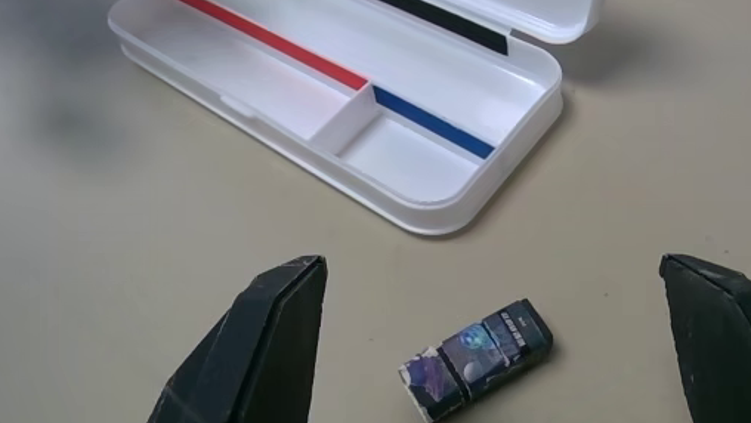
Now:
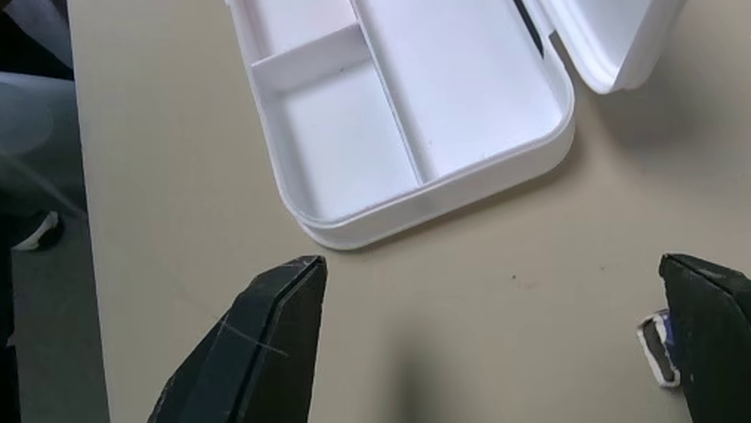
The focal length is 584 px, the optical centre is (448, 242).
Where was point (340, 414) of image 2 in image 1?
out of view
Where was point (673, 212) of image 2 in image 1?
[434, 265]
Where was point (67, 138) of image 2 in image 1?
out of view
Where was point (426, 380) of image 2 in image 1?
out of view
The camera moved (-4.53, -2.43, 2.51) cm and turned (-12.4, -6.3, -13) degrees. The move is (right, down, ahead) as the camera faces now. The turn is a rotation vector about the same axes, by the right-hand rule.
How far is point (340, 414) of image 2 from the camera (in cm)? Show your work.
Match in image 1: out of view, so can't triangulate
Depth: about 15.7 cm
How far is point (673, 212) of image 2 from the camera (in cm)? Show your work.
Match in image 1: (434, 265)
Lens distortion: small
Corrected for the turn = (434, 265) rotated by (12.4, 6.3, 13) degrees = (508, 142)
Disparity in x = 508 - 673 = -165 px
Pixels from centre = 508 - 448 = 60 px
Depth = (focal length * move right - pixels from centre * move ahead) / disparity = (584 * (-4.53) - 60 * 2.51) / (-165) = (-2645.52 - 150.6) / (-165) = -2796.12 / (-165) = 16.9 cm
